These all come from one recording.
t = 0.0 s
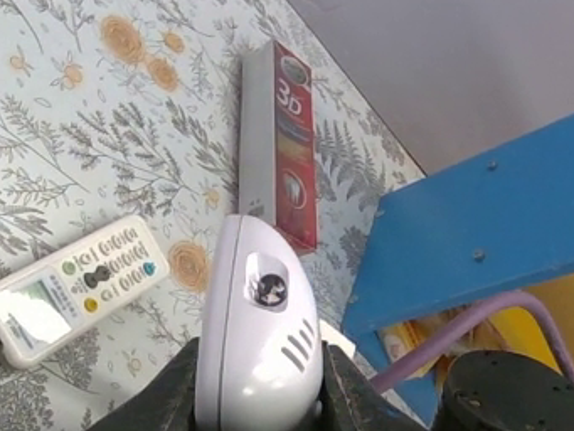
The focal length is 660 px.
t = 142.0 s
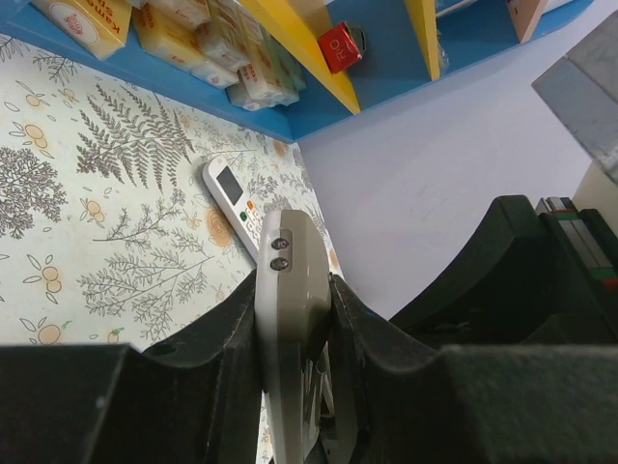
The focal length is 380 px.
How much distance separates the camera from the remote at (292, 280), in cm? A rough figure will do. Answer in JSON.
{"value_cm": 10}
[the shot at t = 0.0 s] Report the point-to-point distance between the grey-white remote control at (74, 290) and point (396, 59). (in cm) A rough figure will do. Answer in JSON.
{"value_cm": 52}
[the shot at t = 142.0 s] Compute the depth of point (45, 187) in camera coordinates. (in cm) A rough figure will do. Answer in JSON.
{"value_cm": 24}
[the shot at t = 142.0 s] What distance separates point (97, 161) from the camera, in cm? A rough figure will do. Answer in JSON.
{"value_cm": 29}
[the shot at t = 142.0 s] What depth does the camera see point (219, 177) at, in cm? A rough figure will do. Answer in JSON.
{"value_cm": 40}
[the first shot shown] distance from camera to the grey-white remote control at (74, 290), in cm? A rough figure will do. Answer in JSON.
{"value_cm": 38}
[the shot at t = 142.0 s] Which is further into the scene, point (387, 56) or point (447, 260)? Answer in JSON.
{"value": "point (447, 260)"}
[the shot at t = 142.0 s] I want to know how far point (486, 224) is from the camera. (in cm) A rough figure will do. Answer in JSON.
{"value_cm": 14}
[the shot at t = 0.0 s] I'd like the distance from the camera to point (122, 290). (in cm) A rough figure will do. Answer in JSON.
{"value_cm": 40}
